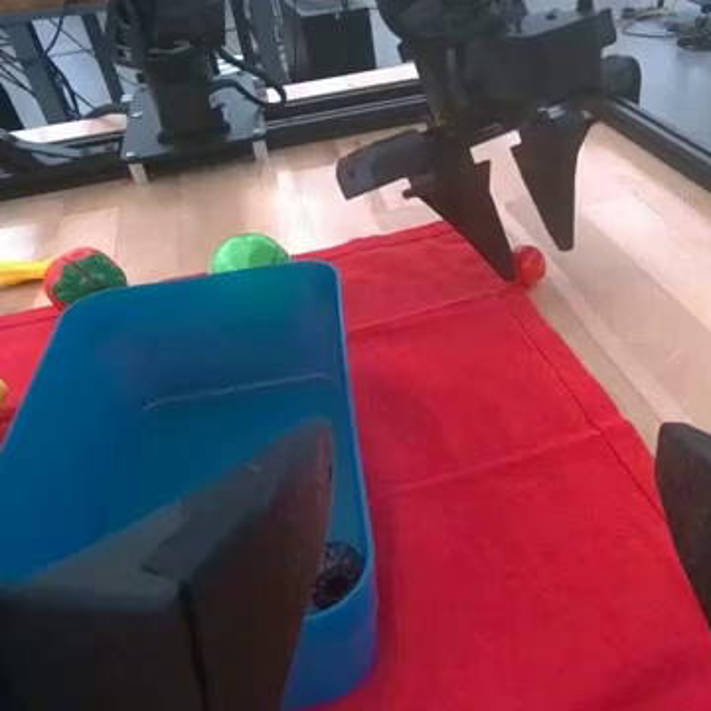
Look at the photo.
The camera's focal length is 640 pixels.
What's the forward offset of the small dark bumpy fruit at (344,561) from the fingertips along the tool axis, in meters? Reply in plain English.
The small dark bumpy fruit at (344,561) lies ahead of the gripper tips, along the gripper axis, by 0.103m.

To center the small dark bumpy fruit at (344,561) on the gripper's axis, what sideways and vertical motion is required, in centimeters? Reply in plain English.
The sideways and vertical offset from the gripper's axis to the small dark bumpy fruit at (344,561) is 4.7cm to the left and 10.3cm down.

